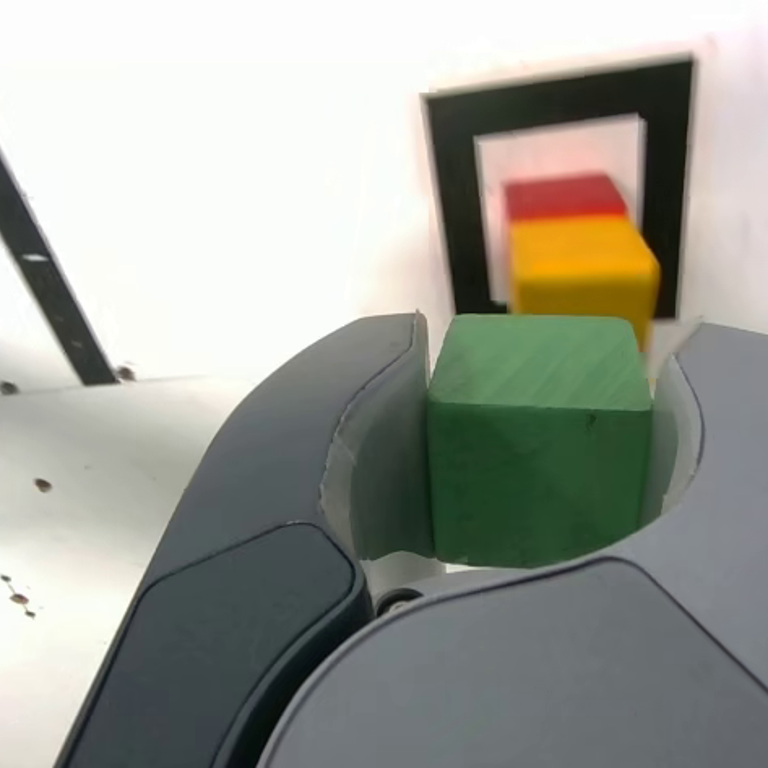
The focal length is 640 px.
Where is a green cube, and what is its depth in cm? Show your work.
Location: (538, 398)
Edges: (429, 440), (648, 440)
Apparent span = 648 - 429 = 219 px
Real span ≈ 3.8 cm
Distance = focal length · real span / apparent span = 640 · 3.8 / 219 = 11.1 cm
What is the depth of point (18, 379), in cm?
31.6
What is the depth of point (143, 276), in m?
0.28
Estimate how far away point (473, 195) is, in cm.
25.3
